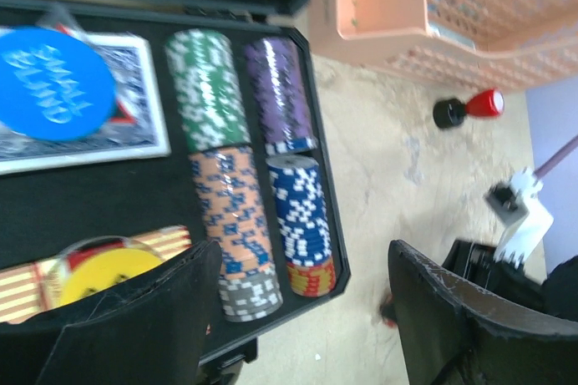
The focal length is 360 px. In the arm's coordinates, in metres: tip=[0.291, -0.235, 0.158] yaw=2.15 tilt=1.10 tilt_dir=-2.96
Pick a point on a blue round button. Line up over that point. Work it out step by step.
Blue round button: pixel (44, 76)
Where the gripper would land: (216, 243)
Offset right in the picture ≈ -0.091 m
Offset up in the picture ≈ 0.073 m
Picture right, in the arm's axes = (cos(yaw), sin(yaw)) = (cos(2.15), sin(2.15)) = (-0.547, 0.837)
Picture up, in the arm's axes = (-sin(yaw), cos(yaw)) = (-0.837, -0.547)
Move = offset right × picture right + offset up × picture up = -0.091 × (-0.547, 0.837) + 0.073 × (-0.837, -0.547) = (-0.011, -0.116) m
New position = tip + move = (0.291, -0.235) + (-0.011, -0.116) = (0.280, -0.351) m
Length of the move = √((-0.011)² + (-0.116)²) = 0.117 m
Lined up before the move (within 0.02 m)? 0.117 ≥ 0.02, so no
